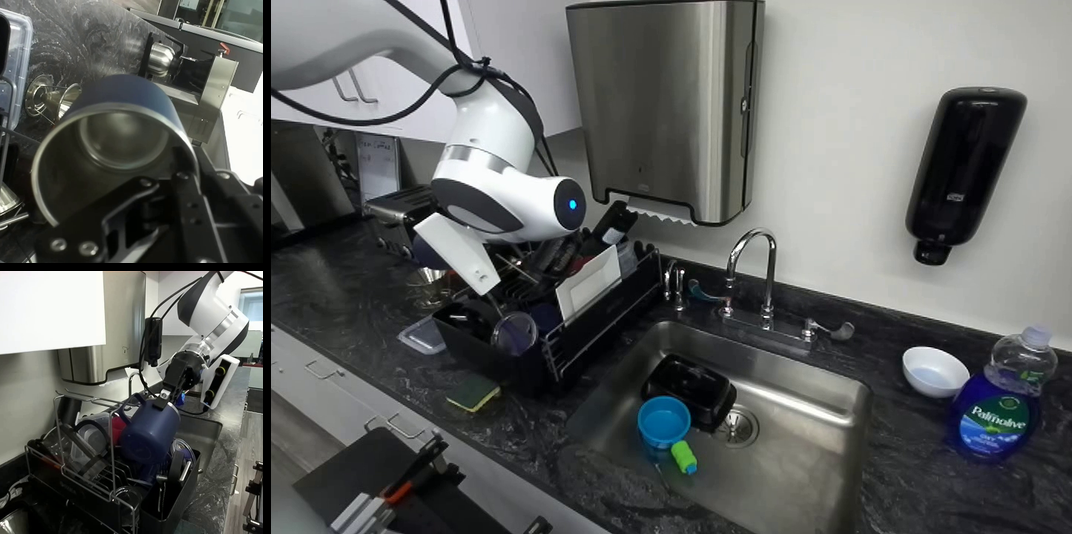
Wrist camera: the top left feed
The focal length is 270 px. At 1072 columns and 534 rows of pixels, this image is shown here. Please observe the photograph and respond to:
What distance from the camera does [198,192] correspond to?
107mm

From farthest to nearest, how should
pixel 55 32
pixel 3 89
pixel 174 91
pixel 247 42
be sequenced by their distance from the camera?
1. pixel 247 42
2. pixel 174 91
3. pixel 55 32
4. pixel 3 89

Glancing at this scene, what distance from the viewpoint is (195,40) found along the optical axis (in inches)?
123.18

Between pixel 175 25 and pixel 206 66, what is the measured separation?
2005mm

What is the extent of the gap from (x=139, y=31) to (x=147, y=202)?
115.1cm

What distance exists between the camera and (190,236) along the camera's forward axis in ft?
0.258

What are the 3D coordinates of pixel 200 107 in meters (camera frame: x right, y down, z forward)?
(0.357, -0.126, 1.375)

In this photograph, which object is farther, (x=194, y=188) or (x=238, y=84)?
(x=238, y=84)

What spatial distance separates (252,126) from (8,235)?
1.001m

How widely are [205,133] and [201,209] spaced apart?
1362 millimetres

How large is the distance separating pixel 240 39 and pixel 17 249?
124.25 inches

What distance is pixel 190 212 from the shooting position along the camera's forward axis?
0.303 ft

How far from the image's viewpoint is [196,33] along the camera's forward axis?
310.1cm

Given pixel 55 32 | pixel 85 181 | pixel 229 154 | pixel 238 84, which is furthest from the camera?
pixel 238 84

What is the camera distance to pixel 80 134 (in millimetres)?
210

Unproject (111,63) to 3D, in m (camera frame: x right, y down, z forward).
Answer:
(-0.071, -0.250, 0.989)

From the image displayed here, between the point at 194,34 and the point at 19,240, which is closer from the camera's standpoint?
the point at 19,240

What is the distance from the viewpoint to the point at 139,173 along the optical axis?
21.7 cm

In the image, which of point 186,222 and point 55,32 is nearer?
point 186,222

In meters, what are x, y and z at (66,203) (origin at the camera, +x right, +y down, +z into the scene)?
(-0.042, 0.047, 0.178)

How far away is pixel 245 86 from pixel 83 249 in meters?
3.559

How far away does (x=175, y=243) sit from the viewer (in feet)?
0.282

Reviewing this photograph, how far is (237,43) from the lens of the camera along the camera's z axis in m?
3.029
